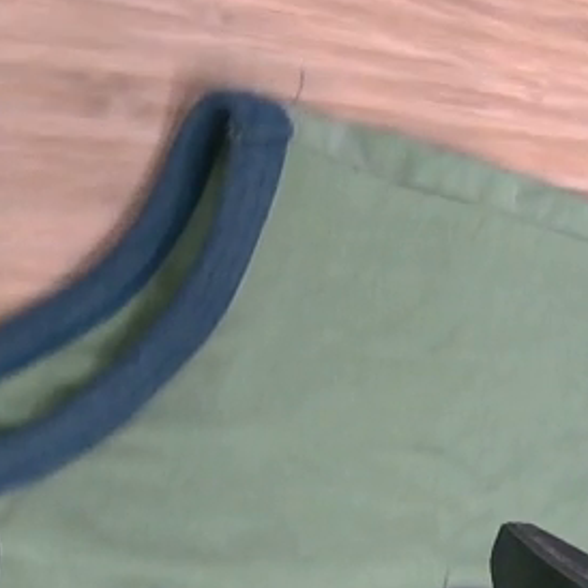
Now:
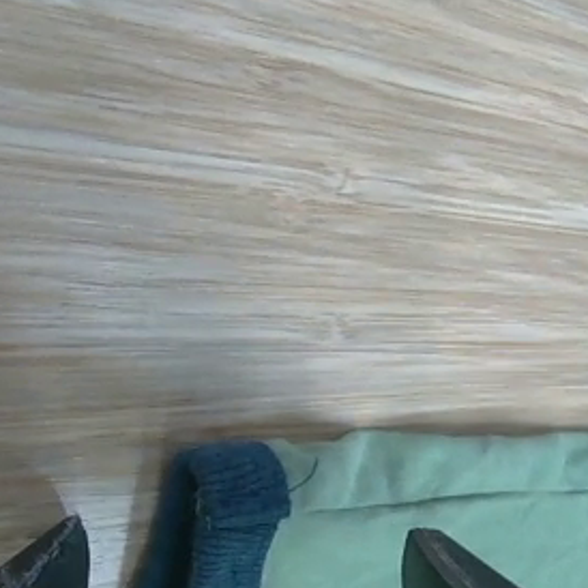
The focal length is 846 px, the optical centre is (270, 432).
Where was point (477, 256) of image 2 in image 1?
out of view
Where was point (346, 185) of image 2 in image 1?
out of view
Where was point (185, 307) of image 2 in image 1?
out of view
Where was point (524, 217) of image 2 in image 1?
out of view
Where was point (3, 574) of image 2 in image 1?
on the gripper
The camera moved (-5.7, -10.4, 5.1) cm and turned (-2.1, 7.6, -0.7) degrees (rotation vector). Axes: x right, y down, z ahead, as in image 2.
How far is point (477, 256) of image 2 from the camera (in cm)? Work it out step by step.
In image 1: out of view, so can't triangulate
Estimated depth: about 18.9 cm
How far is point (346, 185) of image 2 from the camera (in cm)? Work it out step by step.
In image 1: out of view, so can't triangulate
Estimated depth: about 16.3 cm
